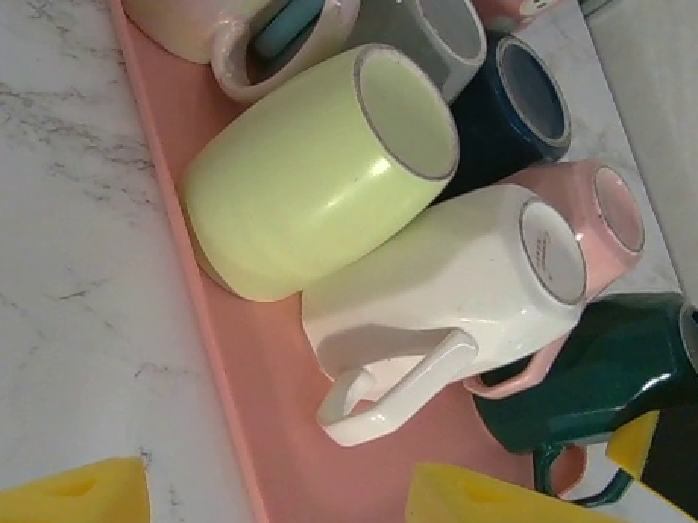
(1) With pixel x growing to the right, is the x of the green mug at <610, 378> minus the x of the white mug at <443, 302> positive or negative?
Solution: Positive
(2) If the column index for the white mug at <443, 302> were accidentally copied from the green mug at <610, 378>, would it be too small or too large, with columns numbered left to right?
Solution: Too large
